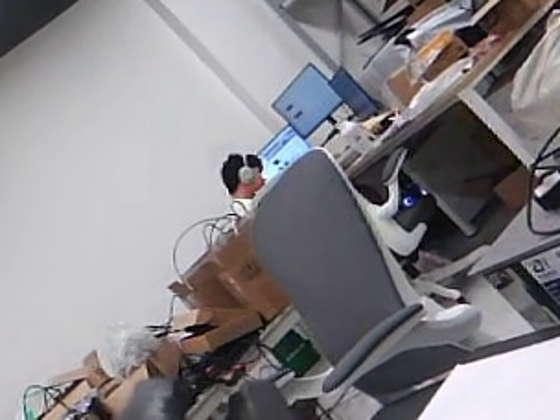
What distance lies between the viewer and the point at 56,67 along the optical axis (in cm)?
420.4

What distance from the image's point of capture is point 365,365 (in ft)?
4.697

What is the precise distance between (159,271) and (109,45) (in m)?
1.189

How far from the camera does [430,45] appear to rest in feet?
12.883

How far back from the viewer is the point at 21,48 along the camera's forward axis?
13.676 feet

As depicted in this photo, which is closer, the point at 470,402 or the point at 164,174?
the point at 470,402

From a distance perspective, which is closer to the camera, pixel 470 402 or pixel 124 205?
pixel 470 402

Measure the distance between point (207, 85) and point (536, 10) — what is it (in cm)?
156.7

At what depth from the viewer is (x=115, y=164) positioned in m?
4.104

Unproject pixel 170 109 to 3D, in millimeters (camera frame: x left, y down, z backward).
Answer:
(529, -486, -4336)

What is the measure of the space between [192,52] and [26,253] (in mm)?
1361

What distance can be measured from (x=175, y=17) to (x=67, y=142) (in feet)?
3.071

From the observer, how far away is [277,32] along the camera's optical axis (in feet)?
15.373

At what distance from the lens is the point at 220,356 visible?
234.6cm

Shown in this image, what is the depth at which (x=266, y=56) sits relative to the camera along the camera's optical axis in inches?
181.61

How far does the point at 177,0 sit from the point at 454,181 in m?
1.645

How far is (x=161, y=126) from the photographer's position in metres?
4.280

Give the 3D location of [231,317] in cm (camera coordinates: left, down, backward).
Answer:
(12.7, 28.2, -235.4)

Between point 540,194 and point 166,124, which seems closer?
point 540,194

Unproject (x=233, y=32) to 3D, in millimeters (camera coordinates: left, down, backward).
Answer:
(241, -908, -4616)

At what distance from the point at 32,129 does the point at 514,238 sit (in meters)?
3.444
